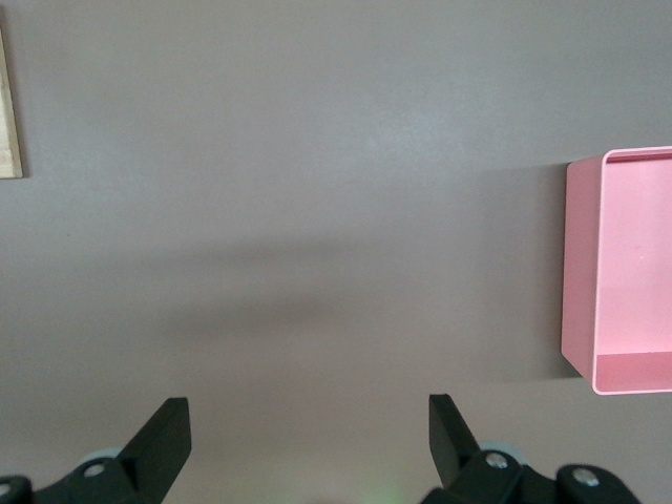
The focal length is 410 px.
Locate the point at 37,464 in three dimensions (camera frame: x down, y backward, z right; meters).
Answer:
(0.359, -0.685, -0.512)

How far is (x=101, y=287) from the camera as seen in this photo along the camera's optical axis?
63.2 cm

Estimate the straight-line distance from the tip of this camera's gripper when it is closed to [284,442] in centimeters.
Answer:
57.3

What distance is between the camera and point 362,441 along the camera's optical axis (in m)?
0.669

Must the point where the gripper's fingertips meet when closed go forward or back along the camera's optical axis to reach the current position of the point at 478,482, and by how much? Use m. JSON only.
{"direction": "back", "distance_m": 0.068}

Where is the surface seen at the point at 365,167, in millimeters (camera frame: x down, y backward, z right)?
(-126, -596, 40)

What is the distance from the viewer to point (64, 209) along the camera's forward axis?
24.16 inches

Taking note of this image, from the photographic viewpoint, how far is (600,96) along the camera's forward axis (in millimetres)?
572

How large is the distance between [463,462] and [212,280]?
1.851 ft

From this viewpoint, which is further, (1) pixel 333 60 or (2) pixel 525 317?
(2) pixel 525 317

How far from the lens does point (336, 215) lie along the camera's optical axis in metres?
0.609

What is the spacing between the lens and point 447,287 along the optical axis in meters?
0.624

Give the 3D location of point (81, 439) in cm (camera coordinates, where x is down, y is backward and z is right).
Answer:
(31.2, -67.6, -43.2)

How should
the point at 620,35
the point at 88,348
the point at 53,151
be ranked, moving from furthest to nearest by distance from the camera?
1. the point at 88,348
2. the point at 53,151
3. the point at 620,35

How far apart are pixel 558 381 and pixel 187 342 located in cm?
59.5

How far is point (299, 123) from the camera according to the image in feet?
1.927

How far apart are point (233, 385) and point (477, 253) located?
438 millimetres

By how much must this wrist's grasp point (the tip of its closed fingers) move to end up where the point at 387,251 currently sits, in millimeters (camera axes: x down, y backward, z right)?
(-63, -453, 86)

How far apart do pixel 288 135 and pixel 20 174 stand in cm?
40.5

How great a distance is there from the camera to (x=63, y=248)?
2.045ft

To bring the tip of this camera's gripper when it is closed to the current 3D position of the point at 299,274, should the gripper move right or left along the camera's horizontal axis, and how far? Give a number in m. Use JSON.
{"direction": "left", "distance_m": 0.049}

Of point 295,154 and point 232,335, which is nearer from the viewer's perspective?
point 295,154

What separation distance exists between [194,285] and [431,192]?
38.6cm

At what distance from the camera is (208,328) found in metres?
0.641

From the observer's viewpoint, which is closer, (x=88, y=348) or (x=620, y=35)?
(x=620, y=35)

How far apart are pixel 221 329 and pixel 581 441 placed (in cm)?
61.4

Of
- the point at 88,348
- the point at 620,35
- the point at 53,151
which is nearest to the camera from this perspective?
the point at 620,35
